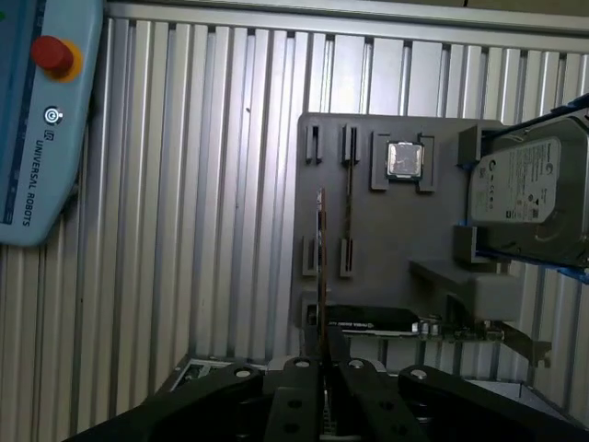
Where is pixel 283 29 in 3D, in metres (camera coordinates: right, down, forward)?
(-0.011, -0.195, 0.359)

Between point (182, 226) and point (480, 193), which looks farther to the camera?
point (182, 226)

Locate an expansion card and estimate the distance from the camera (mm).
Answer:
[386,322], 293 mm

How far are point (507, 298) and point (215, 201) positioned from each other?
263 millimetres

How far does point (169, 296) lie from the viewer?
1.206ft

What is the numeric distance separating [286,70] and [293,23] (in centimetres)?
4.7

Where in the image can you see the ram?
[322, 268]

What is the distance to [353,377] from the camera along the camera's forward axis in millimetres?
107

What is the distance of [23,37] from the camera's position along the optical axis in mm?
322

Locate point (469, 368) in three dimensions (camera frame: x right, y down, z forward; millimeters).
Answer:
(183, 150, 377)

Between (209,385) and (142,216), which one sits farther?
(142,216)

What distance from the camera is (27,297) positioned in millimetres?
368

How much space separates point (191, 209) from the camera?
0.364 meters

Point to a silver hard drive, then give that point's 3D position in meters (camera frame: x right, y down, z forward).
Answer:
[519, 180], at (0.174, -0.035, 0.279)

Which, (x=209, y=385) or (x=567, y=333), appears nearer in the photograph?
(x=209, y=385)

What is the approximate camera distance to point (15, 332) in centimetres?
37.0

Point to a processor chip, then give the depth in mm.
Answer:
[405,158], 347 mm

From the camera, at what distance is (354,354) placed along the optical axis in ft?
1.227

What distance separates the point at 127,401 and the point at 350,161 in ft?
1.088

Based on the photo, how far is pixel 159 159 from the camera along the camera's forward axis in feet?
1.188

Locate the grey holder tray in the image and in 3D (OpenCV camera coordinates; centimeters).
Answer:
(395, 249), at (10.0, 2.4, 36.2)

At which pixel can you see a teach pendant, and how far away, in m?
(45, 119), 0.322 m
